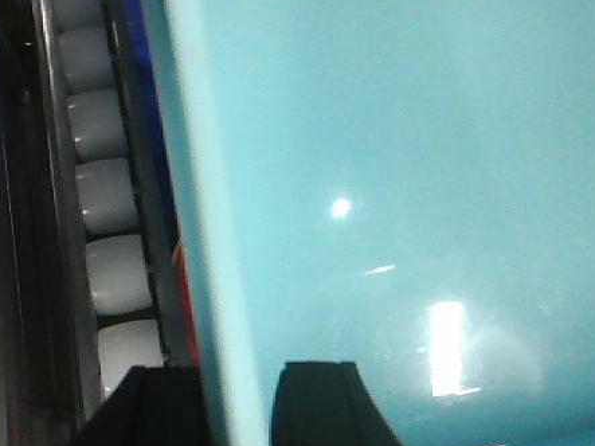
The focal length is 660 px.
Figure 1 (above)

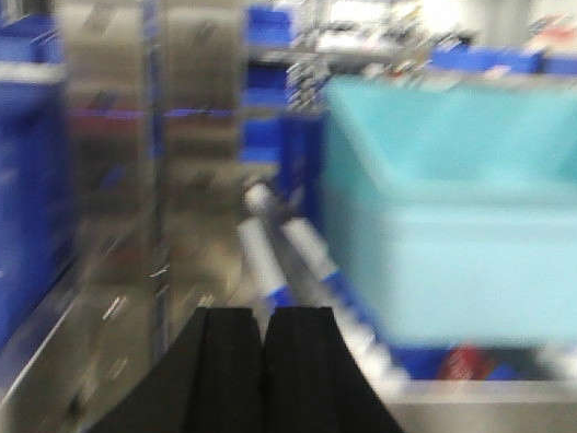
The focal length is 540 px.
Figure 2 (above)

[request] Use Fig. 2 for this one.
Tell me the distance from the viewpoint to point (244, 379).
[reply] 97mm
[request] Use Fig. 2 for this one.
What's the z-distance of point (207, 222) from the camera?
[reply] 355mm
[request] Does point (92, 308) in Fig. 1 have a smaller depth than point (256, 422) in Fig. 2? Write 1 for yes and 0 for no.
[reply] 0
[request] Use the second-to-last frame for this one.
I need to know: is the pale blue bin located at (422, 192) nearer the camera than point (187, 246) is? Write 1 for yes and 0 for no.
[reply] 0
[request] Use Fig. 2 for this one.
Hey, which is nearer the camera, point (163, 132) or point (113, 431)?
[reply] Point (113, 431)
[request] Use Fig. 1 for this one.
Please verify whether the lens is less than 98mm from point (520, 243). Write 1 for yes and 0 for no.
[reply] 0
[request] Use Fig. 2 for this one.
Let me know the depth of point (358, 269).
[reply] 438mm
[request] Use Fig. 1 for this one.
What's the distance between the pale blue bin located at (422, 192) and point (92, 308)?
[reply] 130mm
